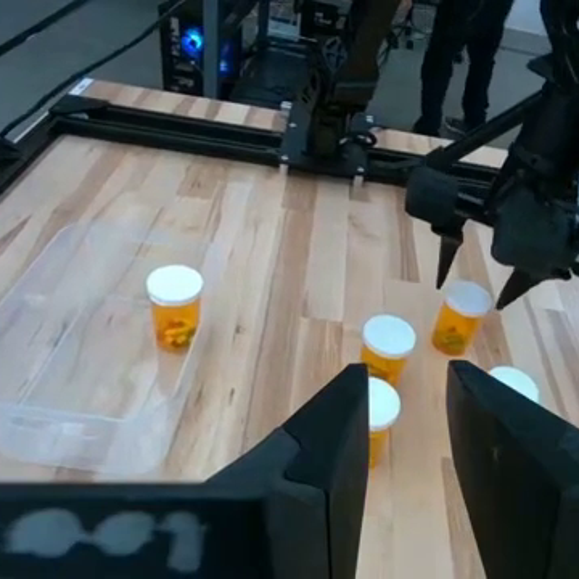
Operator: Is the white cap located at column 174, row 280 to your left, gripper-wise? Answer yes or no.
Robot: Yes.
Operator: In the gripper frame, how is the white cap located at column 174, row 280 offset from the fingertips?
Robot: 17.3 cm to the left / 8.4 cm down / 32.0 cm forward.
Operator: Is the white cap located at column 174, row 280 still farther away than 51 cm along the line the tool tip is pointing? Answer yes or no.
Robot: No.
